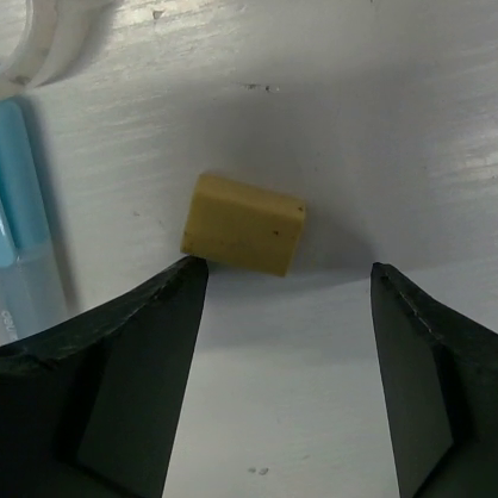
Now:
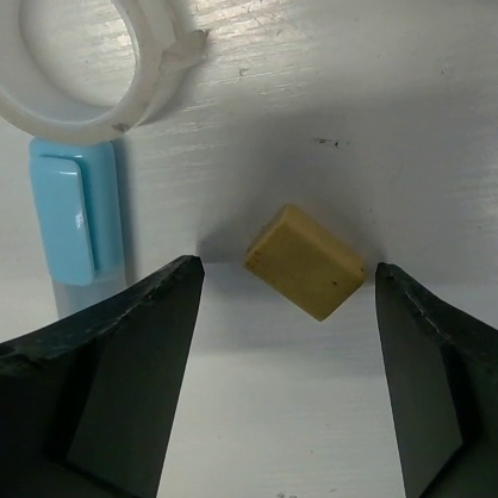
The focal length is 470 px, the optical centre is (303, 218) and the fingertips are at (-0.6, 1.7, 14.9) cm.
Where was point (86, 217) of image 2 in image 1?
out of view
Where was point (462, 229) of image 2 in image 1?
[408, 184]
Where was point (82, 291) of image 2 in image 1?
[5, 274]
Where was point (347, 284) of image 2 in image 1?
[288, 228]
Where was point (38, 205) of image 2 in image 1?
out of view
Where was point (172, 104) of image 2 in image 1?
[82, 56]
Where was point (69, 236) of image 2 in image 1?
out of view
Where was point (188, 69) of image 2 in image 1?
[94, 13]
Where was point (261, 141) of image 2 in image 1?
[186, 92]
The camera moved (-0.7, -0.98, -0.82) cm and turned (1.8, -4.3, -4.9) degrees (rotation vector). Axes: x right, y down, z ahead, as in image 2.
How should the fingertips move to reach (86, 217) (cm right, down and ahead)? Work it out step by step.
Same point in image 1: out of view, so can't triangulate
Depth: about 13.6 cm
Right of the camera = (x - centre x) * depth / focal length = (86 - 303) * 13.6 / 470 = -6.3 cm
Down from the camera = (y - centre y) * depth / focal length = (217 - 218) * 13.6 / 470 = 0.0 cm
Offset = (right, down, depth) - fingertips = (-6.3, 0.0, 13.6) - (-0.6, 1.7, 14.9) = (-5.7, -1.7, -1.3) cm
Between the fingers? no
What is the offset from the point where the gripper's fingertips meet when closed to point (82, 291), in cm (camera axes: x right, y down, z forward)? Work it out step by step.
Same point in image 1: (5, 274)
Lens distortion: small
Without the rotation = (5, 274) rotated by (-1.8, 4.3, 4.9) degrees = (47, 263)
Shift in x = 47 - 82 = -35 px
Pixels from centre = 47 - 303 = -256 px
Depth = (focal length * move right - pixels from centre * move ahead) / shift = (470 * (-0.7) - (-256) * (-0.82)) / (-35) = (-329 - 209.92) / (-35) = -538.92 / (-35) = 15.4 cm
Right of the camera = (x - centre x) * depth / focal length = (82 - 303) * 15.4 / 470 = -7.2 cm
Down from the camera = (y - centre y) * depth / focal length = (291 - 218) * 15.4 / 470 = 2.4 cm
Offset = (right, down, depth) - fingertips = (-7.2, 2.4, 15.4) - (-0.6, 1.7, 14.9) = (-6.6, 0.7, 0.5) cm
Between the fingers? no
